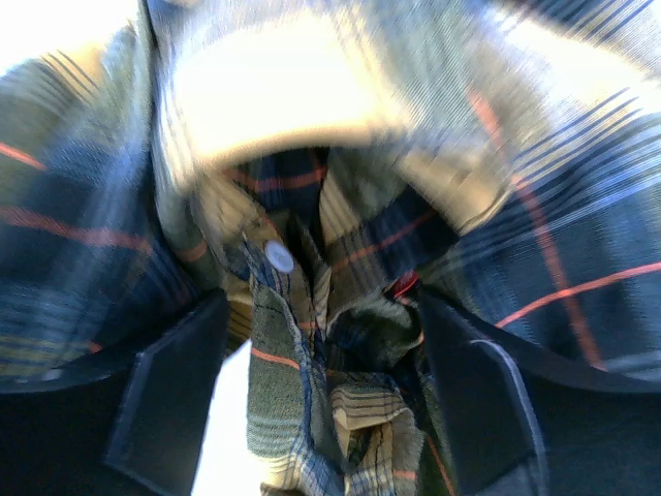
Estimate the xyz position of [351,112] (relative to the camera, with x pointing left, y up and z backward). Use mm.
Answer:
(-4, 28, -80)

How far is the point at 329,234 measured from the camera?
144 mm

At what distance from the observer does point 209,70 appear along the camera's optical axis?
8.2 centimetres

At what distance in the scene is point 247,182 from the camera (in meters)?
0.135

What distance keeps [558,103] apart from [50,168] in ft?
0.422

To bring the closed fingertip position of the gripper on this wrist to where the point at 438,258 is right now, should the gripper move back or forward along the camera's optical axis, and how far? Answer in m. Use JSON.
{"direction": "back", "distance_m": 0.023}

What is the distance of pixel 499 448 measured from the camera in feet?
0.283

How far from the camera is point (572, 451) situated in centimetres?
6.1

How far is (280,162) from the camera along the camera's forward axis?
140 mm

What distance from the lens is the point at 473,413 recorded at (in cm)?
10.1

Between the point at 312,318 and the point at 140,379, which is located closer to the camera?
the point at 140,379

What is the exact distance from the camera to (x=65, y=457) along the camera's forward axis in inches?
2.43

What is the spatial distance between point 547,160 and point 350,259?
0.067 meters

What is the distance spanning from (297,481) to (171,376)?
70 mm

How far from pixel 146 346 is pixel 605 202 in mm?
118

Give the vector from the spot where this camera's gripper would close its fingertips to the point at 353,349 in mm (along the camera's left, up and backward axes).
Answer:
(-10, -17, -1)

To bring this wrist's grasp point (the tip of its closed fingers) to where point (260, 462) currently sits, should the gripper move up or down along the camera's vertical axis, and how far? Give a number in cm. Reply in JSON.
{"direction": "down", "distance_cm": 5.3}

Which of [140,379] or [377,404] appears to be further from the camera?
[377,404]

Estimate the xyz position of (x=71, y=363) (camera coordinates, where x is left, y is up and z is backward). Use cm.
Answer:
(5.4, -2.3, -8.2)

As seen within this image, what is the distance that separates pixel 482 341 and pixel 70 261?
0.100 meters

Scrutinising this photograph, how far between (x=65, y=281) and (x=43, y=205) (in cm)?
1.9

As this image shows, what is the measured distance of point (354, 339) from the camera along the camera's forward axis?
14.8cm

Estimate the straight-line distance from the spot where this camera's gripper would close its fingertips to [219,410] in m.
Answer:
0.139

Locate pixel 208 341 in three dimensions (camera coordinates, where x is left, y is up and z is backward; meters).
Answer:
(0.039, -0.028, -0.127)

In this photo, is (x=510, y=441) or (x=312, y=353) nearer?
(x=510, y=441)
